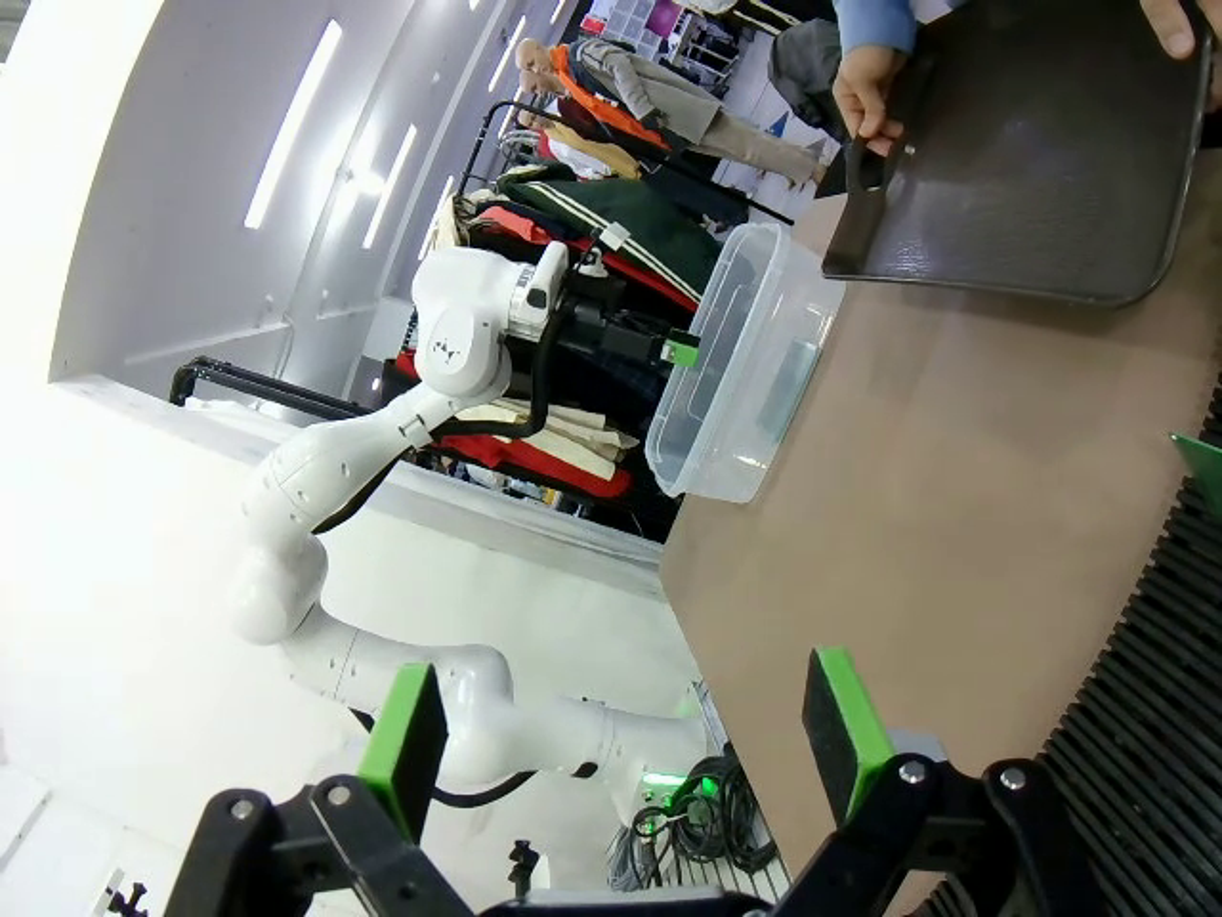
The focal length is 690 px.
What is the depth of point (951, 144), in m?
0.53
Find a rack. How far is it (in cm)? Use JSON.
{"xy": [1165, 709], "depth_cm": 22.4}
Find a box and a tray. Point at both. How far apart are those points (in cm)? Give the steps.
Box: at (745, 365), depth ≈ 70.5 cm
Tray: at (1041, 155), depth ≈ 41.2 cm
Offset in the image plane ≈ 22.5 cm
Depth offset = 70.5 - 41.2 = 29.3 cm
Total distance = sqrt(offset in the image plane^2 + depth offset^2) = sqrt(22.5^2 + 29.3^2) = 36.9 cm
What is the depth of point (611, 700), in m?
2.14
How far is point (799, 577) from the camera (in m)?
0.64
